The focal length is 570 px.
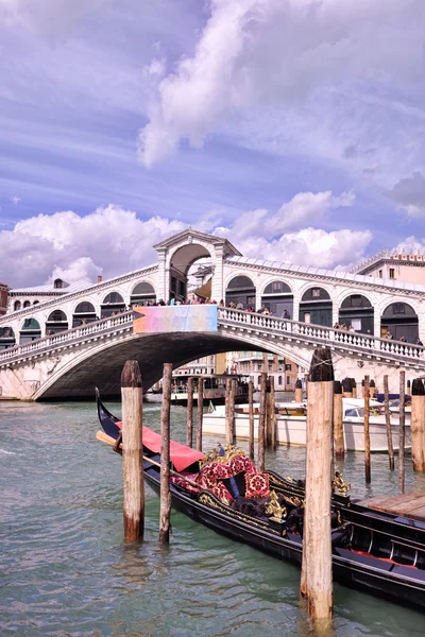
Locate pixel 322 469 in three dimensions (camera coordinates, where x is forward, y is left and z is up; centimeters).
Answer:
(356, -68, -94)

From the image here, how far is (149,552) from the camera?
16.7ft

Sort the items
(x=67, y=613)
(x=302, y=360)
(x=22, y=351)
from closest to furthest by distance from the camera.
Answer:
1. (x=67, y=613)
2. (x=302, y=360)
3. (x=22, y=351)

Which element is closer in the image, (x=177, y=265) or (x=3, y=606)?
(x=3, y=606)

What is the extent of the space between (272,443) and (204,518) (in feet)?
19.3

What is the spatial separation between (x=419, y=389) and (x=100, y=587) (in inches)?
232

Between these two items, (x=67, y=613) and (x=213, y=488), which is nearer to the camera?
(x=67, y=613)

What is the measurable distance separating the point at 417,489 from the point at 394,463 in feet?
6.74

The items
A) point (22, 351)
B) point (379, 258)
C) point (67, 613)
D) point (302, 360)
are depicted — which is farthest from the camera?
point (379, 258)

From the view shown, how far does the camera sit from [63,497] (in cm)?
709

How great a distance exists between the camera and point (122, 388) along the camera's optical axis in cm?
512

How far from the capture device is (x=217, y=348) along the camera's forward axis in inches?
934

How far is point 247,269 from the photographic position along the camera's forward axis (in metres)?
21.1

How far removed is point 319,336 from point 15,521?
1222 cm

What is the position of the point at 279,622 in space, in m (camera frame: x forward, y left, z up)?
(3.89, -0.46, -2.07)

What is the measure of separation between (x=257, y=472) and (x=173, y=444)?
6.02 ft

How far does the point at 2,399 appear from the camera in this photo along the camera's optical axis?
69.4 feet

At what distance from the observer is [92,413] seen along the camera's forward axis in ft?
59.7

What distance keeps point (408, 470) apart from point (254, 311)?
10.8 metres

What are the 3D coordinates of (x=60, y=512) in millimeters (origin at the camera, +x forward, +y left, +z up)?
(6410, 1704, -2168)

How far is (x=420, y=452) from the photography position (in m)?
8.79

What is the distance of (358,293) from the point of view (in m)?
19.3

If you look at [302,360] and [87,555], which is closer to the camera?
[87,555]
